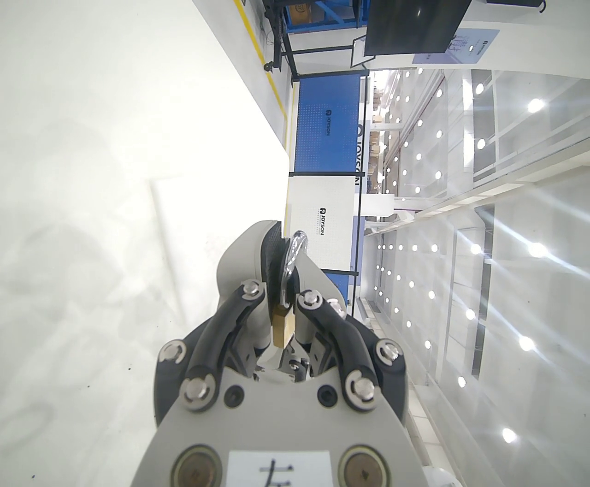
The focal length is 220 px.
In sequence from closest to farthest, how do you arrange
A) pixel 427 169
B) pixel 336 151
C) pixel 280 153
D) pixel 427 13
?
pixel 280 153 < pixel 427 13 < pixel 336 151 < pixel 427 169

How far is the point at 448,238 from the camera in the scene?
4554 millimetres

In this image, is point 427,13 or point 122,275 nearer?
point 122,275

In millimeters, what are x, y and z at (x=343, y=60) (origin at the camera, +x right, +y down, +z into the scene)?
(761, -2475, 2857)

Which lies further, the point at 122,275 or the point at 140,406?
the point at 140,406

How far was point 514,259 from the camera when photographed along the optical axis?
3127mm

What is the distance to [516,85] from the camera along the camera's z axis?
2806mm

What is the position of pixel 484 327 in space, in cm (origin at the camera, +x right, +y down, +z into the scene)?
(347.4, 147.2, 366.4)

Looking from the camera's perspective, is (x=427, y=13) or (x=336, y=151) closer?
(x=427, y=13)

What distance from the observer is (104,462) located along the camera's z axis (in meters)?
0.193

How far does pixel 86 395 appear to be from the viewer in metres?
0.175

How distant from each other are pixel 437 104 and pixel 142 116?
20.011 ft

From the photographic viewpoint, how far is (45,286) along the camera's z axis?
14.1cm

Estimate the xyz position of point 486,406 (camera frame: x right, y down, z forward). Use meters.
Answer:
(3.438, 2.799, 3.425)

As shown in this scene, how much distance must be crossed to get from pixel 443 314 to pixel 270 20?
580.8 centimetres

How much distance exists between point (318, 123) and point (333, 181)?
876 mm

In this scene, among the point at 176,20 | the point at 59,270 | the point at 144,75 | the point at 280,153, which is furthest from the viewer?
the point at 280,153

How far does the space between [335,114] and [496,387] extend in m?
5.035

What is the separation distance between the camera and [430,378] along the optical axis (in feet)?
16.395

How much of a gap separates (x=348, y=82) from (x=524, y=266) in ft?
12.118

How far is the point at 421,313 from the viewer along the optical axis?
5434 mm

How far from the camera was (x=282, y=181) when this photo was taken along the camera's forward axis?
0.711 m

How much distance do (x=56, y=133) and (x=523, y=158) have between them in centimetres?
456.2
